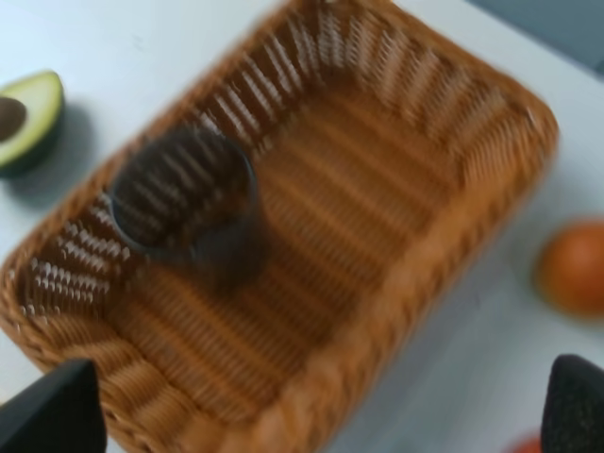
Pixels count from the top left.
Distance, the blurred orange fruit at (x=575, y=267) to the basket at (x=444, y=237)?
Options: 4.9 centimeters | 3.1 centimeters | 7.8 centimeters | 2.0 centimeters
7.8 centimeters
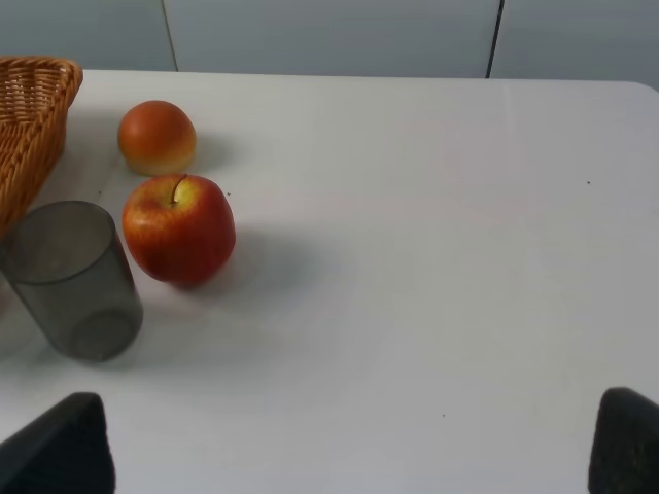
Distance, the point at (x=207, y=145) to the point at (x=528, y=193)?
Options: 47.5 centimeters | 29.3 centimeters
29.3 centimeters
